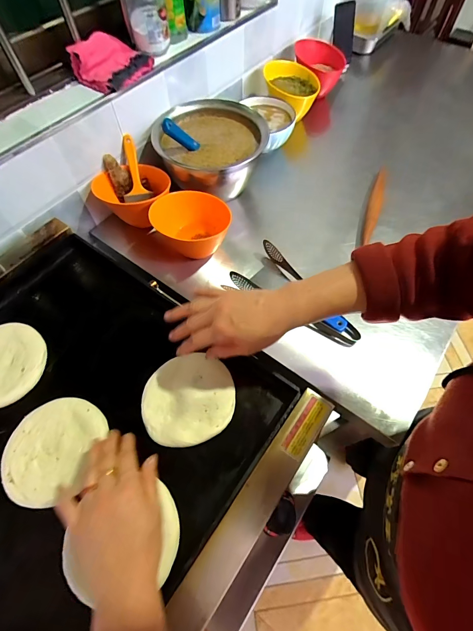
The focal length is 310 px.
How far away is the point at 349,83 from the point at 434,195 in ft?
2.308

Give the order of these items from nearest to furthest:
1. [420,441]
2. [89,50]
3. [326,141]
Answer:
[420,441] → [89,50] → [326,141]

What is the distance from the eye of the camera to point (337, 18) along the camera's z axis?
1.010 m

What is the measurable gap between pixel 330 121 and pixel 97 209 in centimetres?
73.3

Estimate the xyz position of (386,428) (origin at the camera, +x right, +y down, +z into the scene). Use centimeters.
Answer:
(25.3, 19.2, 52.3)

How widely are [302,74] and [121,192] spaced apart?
642mm

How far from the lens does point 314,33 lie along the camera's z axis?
1060mm

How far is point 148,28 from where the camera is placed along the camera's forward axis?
62.4 centimetres

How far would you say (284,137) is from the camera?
0.829 meters

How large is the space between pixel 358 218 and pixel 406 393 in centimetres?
43.3

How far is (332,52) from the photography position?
95.5cm

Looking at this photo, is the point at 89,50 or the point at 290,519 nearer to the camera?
the point at 290,519

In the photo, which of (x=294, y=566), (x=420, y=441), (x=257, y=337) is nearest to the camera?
(x=420, y=441)

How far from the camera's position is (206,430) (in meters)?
0.411

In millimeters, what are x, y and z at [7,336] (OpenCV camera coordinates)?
(-348, 32, 471)

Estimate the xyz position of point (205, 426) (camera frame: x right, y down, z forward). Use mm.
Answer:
(-42, 148, 415)

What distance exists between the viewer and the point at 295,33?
1011 millimetres

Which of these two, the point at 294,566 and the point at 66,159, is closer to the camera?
the point at 66,159

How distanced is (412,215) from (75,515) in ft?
2.878

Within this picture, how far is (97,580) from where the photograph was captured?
0.272 metres

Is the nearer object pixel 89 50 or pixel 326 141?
pixel 89 50

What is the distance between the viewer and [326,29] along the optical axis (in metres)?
1.082

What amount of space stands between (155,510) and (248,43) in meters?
1.030
